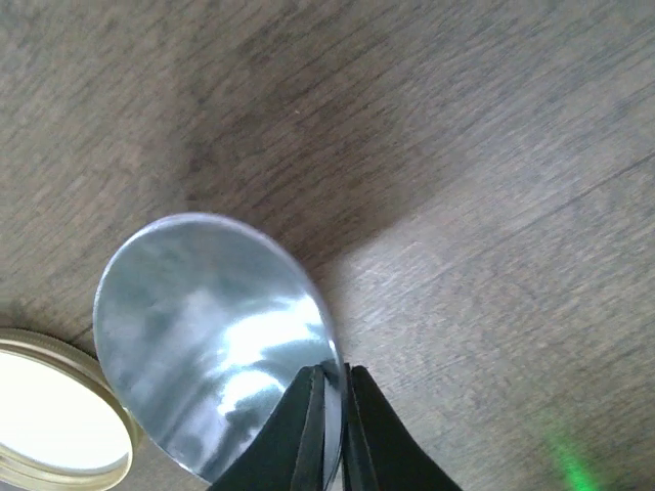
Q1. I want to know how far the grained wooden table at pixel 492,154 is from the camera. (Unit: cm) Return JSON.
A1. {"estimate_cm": 10.4}

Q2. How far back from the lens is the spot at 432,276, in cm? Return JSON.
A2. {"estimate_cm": 12.2}

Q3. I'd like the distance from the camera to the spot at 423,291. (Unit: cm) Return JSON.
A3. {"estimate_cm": 12.5}

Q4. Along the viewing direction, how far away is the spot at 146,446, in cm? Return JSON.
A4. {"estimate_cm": 17.4}

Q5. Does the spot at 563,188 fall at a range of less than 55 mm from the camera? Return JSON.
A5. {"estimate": false}

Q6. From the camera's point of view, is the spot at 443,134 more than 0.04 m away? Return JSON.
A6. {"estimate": true}

